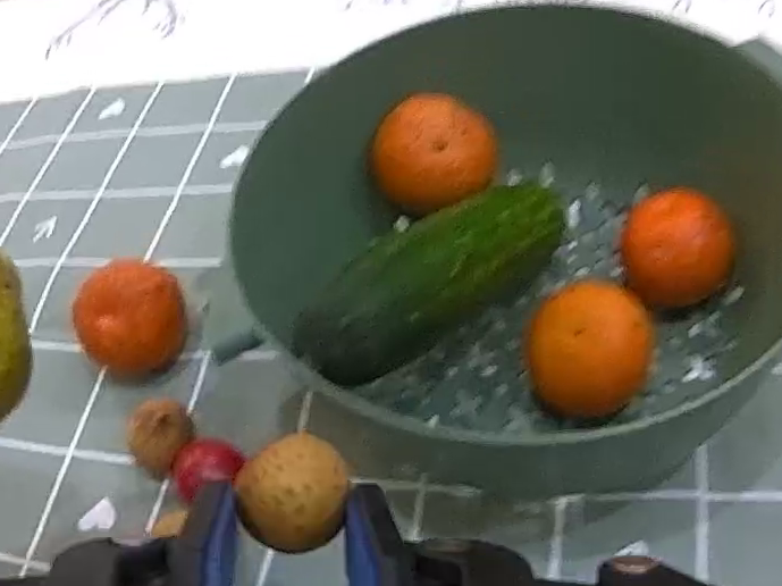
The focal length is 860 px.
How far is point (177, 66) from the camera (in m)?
0.50
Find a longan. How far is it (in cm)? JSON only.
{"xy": [294, 490], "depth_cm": 14.3}
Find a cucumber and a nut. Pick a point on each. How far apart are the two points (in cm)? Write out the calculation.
Cucumber: at (436, 283), depth ~ 25.0 cm
Nut: at (160, 433), depth ~ 30.1 cm
Difference across the image ~ 10.4 cm
Depth difference = 30.1 - 25.0 = 5.1 cm
Straight-line distance = sqrt(difference across the image**2 + depth difference**2) = sqrt(10.4**2 + 5.1**2) = 11.6 cm
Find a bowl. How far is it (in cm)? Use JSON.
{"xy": [532, 61], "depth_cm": 32.4}
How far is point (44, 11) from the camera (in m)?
0.62
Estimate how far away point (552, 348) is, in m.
0.27
